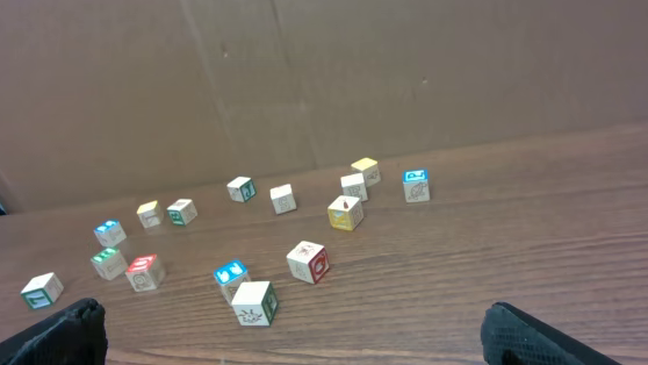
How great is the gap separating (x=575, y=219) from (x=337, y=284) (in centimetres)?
24.7

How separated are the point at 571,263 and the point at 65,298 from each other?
1.891ft

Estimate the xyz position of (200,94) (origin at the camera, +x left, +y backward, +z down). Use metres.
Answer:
(0.215, -0.640, -0.152)

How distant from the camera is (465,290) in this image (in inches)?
13.30

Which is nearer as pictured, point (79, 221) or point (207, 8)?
point (207, 8)

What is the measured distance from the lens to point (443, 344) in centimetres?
29.3

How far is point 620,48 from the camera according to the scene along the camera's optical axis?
0.506 meters

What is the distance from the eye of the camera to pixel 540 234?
38.1 centimetres

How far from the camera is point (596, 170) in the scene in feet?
1.494

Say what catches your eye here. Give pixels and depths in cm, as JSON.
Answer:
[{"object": "teal-blue cube", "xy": [230, 273], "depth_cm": 38.5}]

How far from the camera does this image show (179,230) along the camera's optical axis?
0.566 metres

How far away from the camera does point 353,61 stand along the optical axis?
22.41 inches

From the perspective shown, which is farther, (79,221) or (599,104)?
(79,221)

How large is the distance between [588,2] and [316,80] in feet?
1.199

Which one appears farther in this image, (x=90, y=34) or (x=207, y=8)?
(x=90, y=34)

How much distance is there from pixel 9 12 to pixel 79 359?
84.2 centimetres

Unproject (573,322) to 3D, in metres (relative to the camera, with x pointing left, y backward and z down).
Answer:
(-0.183, -0.286, 0.103)

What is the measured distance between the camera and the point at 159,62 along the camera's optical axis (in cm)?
62.5
